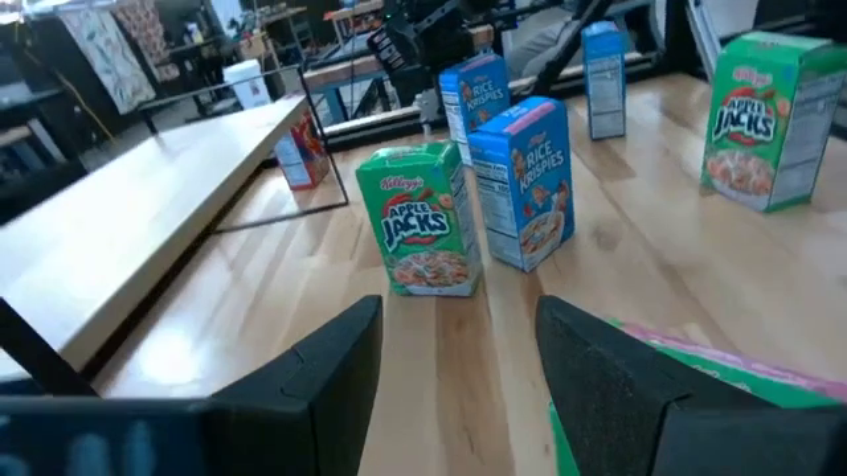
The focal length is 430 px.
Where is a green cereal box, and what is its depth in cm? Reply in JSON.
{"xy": [413, 185], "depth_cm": 30.8}
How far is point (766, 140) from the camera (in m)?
0.33
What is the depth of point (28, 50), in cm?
379.1
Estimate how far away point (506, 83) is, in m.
0.54
